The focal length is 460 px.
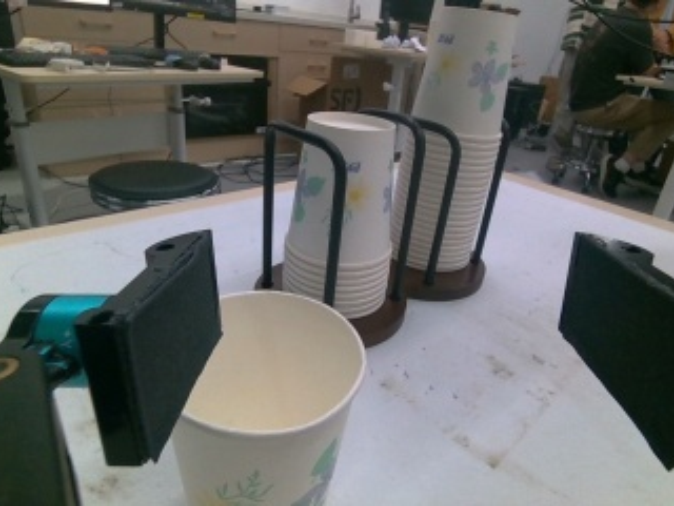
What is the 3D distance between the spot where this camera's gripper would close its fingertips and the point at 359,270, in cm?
16.7

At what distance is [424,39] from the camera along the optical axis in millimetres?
2412

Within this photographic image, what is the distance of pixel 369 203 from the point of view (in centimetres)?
26.5

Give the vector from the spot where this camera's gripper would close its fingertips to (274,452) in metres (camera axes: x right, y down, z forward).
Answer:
(-0.031, 0.050, 0.016)

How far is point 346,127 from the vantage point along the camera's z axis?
24.9 centimetres

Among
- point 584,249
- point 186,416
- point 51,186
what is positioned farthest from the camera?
point 51,186

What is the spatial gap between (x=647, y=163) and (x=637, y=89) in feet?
1.646

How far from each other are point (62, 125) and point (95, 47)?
295mm

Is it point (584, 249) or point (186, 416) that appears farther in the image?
point (186, 416)

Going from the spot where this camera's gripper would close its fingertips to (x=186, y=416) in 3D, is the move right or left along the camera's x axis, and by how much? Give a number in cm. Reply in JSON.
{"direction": "left", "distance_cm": 5.5}

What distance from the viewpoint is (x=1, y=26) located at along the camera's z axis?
57.25 inches

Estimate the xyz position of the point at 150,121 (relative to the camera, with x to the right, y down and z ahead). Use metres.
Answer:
(-0.734, -0.520, 1.808)

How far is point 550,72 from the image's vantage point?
13.746ft

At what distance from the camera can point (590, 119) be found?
289.4 centimetres

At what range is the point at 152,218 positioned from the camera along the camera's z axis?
1.413 feet

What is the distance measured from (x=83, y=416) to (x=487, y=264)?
12.97 inches

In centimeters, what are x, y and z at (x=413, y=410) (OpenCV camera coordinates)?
(4.1, 8.3, 24.1)

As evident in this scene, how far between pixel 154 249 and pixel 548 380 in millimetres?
256

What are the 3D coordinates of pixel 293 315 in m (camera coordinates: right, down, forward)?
(-0.017, 0.024, 0.181)

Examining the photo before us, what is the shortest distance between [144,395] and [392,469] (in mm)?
164

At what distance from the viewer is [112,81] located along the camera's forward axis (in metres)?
1.225

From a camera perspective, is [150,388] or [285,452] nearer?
[150,388]

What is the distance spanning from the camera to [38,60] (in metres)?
1.228

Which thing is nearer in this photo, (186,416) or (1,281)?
(186,416)

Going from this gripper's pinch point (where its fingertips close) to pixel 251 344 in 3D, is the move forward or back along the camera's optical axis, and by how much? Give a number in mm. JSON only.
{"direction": "forward", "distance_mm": 74}

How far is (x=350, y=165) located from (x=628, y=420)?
209 mm

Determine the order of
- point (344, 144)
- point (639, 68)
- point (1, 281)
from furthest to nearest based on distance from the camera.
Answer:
point (639, 68) > point (1, 281) > point (344, 144)
